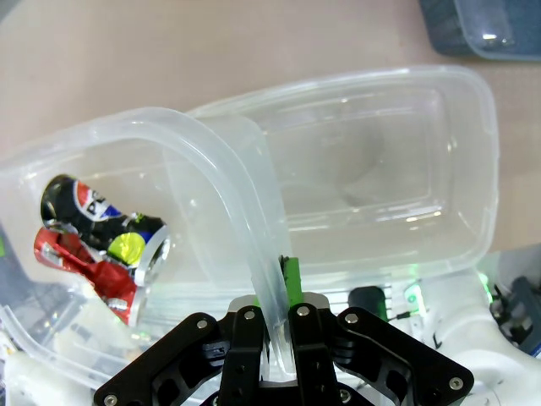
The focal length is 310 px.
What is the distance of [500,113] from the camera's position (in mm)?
291

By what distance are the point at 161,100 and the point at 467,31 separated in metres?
0.397

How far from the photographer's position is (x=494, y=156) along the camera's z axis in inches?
12.34

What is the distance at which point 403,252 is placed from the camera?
0.390m

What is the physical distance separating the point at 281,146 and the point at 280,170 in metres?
0.030

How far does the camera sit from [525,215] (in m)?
0.330

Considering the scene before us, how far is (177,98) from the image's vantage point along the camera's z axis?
0.367 meters

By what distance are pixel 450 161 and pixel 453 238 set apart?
0.354 feet

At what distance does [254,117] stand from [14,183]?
1.831 ft

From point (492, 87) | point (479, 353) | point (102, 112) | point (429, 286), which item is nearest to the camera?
point (492, 87)

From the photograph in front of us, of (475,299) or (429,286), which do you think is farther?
(429,286)

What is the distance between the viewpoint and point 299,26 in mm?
306

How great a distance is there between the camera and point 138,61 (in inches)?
13.99

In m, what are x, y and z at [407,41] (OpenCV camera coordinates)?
(0.154, -0.190, 0.288)

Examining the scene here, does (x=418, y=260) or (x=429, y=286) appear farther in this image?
(x=429, y=286)

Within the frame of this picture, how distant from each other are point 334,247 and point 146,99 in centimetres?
32.5

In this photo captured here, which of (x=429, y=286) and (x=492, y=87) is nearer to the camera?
(x=492, y=87)

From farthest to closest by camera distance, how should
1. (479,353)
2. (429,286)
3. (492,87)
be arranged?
(429,286) > (479,353) > (492,87)

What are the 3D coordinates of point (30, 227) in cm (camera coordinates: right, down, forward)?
(-54.0, 4.2, 53.7)

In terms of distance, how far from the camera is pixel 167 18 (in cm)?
32.5

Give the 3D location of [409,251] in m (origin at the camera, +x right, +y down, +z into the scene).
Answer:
(0.189, 0.058, 0.388)

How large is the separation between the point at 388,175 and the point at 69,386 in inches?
27.23

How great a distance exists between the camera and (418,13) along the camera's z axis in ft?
0.886
